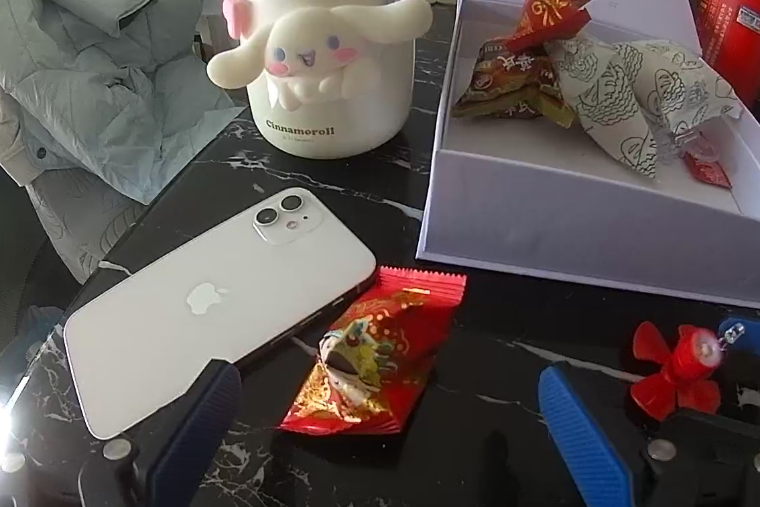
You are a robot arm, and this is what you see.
Input: In a horizontally flipped copy of this image, which side of the red snack packet at pixel (x=364, y=383) would the white phone at pixel (x=249, y=280) be on, right or left?
Output: Right.
Input: If I put my fingers on the right side of the white phone at pixel (x=249, y=280), from the camera's view, are they between the white phone at pixel (x=249, y=280) and the red snack packet at pixel (x=364, y=383)?
Output: Yes.
Input: Cutting away the image from the bottom up, is the red snack packet at pixel (x=364, y=383) gone before the white phone at pixel (x=249, y=280)?
Output: Yes.
